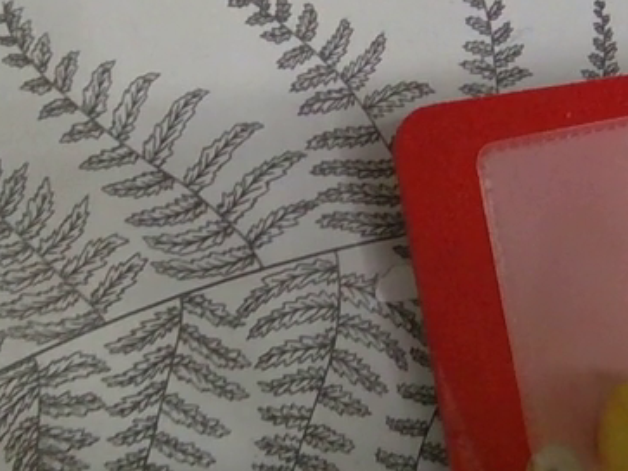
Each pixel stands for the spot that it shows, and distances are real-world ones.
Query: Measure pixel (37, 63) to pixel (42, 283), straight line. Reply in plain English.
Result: approx 0.034 m
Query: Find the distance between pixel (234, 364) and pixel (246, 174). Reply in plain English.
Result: They're about 0.029 m apart.
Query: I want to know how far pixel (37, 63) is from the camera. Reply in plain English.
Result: 0.099 m, roughly.
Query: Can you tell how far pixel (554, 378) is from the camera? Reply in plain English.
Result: About 0.103 m.
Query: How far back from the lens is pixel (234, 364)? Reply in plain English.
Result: I'd say 0.102 m.
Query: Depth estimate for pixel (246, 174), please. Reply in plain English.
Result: 0.103 m, roughly.
